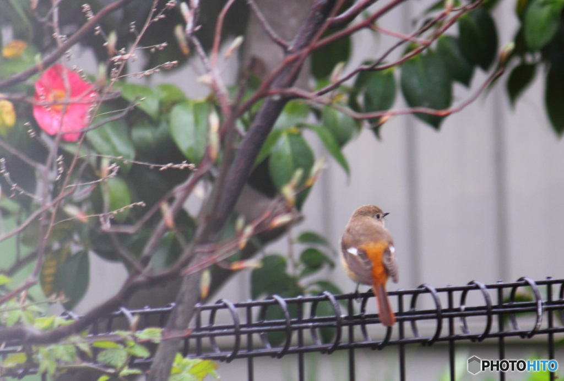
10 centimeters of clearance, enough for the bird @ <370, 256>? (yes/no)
Yes.
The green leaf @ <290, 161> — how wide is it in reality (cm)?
About 5 centimeters.
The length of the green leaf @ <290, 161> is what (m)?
About 0.08 meters.
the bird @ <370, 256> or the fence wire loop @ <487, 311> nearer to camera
The fence wire loop.
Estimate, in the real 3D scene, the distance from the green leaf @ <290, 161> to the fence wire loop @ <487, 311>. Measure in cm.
About 29 centimeters.
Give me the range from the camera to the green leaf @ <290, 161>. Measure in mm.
About 927 millimeters.
